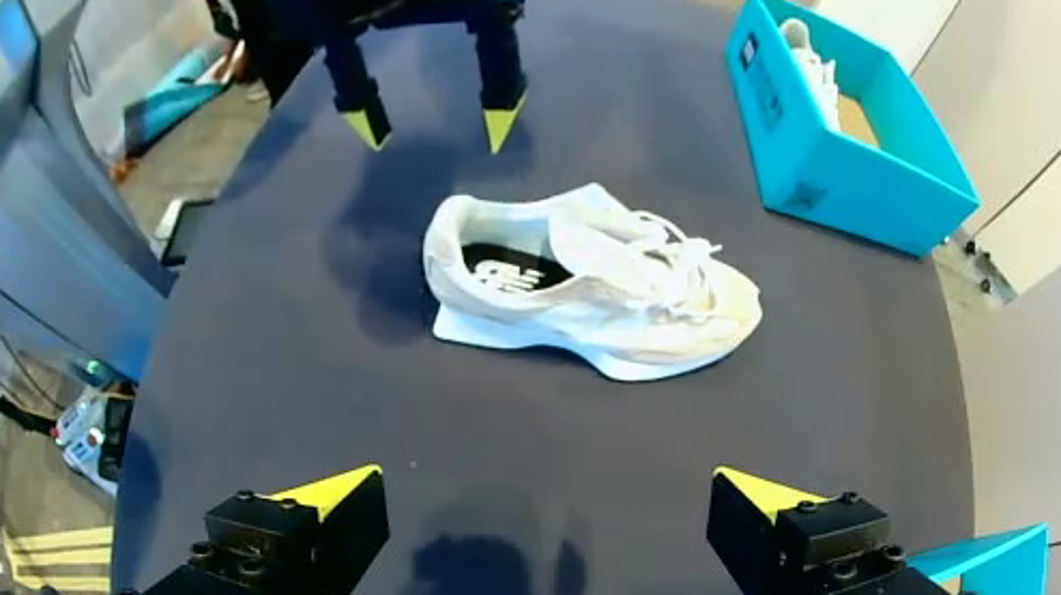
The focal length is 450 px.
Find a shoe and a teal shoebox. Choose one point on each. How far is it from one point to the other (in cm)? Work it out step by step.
Shoe: pixel (585, 276), depth: about 29.7 cm
Teal shoebox: pixel (885, 179), depth: about 39.5 cm
Gap across the image: about 38.2 cm
Depth gap = 39.5 - 29.7 = 9.8 cm
Straight-line distance = sqrt(gap across the image^2 + depth gap^2) = sqrt(38.2^2 + 9.8^2) = 39.4 cm
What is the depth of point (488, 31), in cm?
20.2
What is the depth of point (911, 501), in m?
0.348
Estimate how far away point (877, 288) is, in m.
0.462
